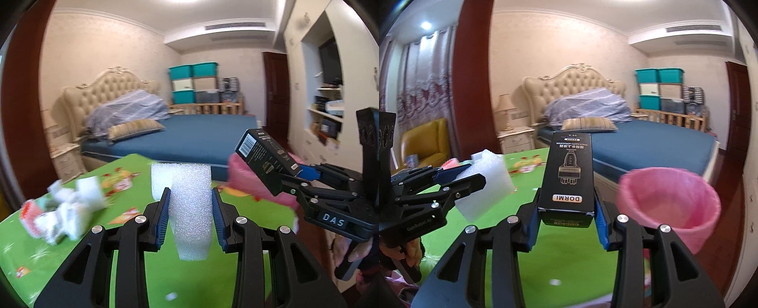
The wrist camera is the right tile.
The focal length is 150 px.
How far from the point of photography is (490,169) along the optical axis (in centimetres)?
16.0

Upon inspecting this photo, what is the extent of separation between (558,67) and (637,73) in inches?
78.44

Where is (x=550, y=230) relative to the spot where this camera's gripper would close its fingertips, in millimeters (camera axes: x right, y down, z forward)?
(-31, 86, 90)

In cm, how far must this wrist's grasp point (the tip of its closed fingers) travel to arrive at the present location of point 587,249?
11.2

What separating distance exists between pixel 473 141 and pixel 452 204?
0.867 metres

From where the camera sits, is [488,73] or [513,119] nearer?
[488,73]

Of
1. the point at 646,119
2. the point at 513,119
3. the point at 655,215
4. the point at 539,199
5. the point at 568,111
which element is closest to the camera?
the point at 539,199

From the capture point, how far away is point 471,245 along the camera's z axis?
0.051 m

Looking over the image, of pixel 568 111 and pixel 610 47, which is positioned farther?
pixel 610 47

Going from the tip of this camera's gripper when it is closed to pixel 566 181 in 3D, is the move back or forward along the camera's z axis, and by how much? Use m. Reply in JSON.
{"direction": "back", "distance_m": 0.020}

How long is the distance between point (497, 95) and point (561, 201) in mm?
2145

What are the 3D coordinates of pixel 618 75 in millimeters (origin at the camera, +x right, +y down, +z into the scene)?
(1051, -1730, 2639)

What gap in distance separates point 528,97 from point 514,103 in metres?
0.203

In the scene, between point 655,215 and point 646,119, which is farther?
point 646,119

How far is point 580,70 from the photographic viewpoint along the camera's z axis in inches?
85.39

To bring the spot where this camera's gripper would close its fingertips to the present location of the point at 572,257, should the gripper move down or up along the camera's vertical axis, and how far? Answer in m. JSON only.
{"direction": "down", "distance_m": 0.103}

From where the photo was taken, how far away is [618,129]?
5.026ft

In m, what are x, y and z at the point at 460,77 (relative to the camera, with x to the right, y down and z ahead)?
(-0.678, -0.498, 0.631)

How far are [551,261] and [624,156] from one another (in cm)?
75.6

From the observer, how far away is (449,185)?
0.108m

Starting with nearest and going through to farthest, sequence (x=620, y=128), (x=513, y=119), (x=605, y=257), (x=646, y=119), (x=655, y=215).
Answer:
(x=605, y=257) < (x=655, y=215) < (x=620, y=128) < (x=513, y=119) < (x=646, y=119)

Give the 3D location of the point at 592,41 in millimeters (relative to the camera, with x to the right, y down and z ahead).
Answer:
(485, -2276, 2197)

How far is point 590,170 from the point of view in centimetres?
11.8

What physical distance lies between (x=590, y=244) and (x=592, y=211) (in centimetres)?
13.3

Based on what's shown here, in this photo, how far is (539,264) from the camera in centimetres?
15.7

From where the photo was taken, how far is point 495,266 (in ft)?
0.140

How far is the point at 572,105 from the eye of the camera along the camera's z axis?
1.767 m
